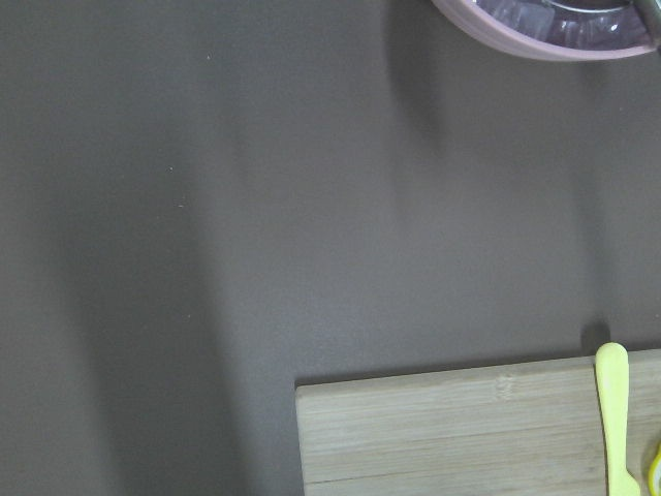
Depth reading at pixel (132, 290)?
32.2 centimetres
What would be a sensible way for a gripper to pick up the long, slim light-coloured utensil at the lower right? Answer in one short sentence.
Close the gripper gently across the narrow handle and lift straight up.
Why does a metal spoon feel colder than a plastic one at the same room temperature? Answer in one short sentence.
Metal conducts heat away from your hand faster than plastic does.
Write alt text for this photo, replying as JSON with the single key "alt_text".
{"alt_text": "A grey surface seen from above, with a pale wooden board and a yellow-green utensil at the lower right and part of a pink-rimmed container at the top right."}
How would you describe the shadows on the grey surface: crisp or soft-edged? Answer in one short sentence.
The shadows are soft-edged.
